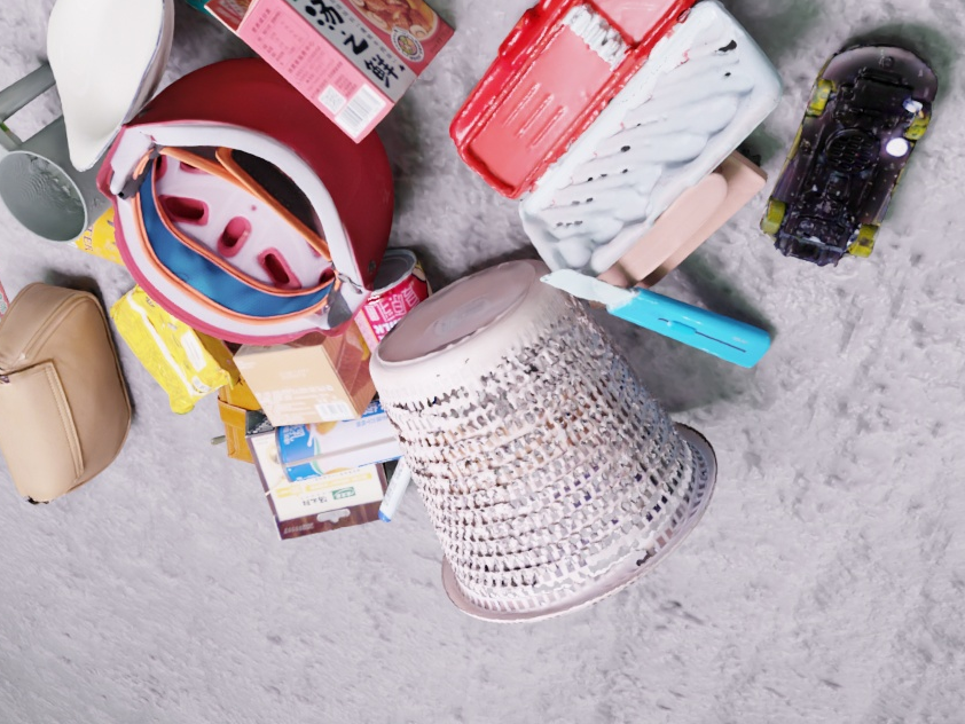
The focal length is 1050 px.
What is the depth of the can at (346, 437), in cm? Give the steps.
Opposite edges: (279, 459), (394, 428)
True span parallel to the image plane: about 10.2 cm
Apparent span = sqrt((394 - 279)^2 + (459 - 428)^2) = 119 px
Depth = focal length * true span / apparent span = 1050 * 10.2 / 119 = 90.0 cm
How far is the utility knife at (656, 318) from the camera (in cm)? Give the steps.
Opposite edges: (545, 275), (765, 352)
True span parallel to the image plane: about 16.0 cm
Apparent span = sqrt((765 - 545)^2 + (352 - 275)^2) = 233 px
Depth = focal length * true span / apparent span = 1050 * 16.0 / 233 = 72.1 cm
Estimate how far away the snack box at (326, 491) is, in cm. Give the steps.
Opposite edges: (254, 466), (391, 466)
True span parallel to the image plane: about 12.7 cm
Apparent span = 391 - 254 = 137 px
Depth = focal length * true span / apparent span = 1050 * 12.7 / 137 = 97.3 cm
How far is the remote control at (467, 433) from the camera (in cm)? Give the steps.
Opposite edges: (479, 377), (478, 508)
True span parallel to the image plane: about 11.7 cm
Apparent span = sqrt((479 - 478)^2 + (508 - 377)^2) = 131 px
Depth = focal length * true span / apparent span = 1050 * 11.7 / 131 = 93.8 cm
